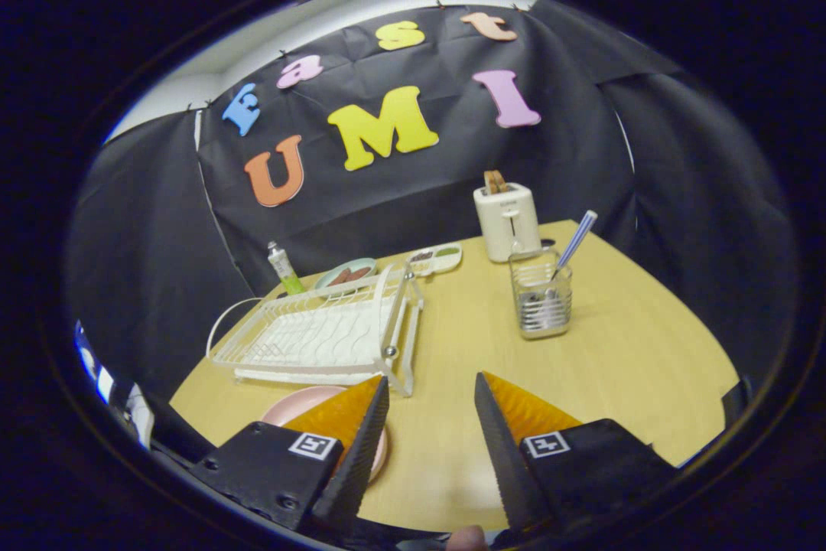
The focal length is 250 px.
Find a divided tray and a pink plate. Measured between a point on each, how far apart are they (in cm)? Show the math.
Divided tray: at (436, 259), depth ≈ 68.7 cm
Pink plate: at (297, 404), depth ≈ 27.6 cm
Offset in the image plane ≈ 34.8 cm
Depth offset = 68.7 − 27.6 = 41.1 cm
Straight-line distance = √(offset in the image plane² + depth offset²) = √(34.8² + 41.1²) = 53.9 cm
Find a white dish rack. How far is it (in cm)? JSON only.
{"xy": [320, 337], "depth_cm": 46.7}
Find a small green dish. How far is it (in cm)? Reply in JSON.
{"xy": [346, 273], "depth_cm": 76.0}
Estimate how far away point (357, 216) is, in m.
0.84
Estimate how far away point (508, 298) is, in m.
0.44
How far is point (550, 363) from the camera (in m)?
0.27
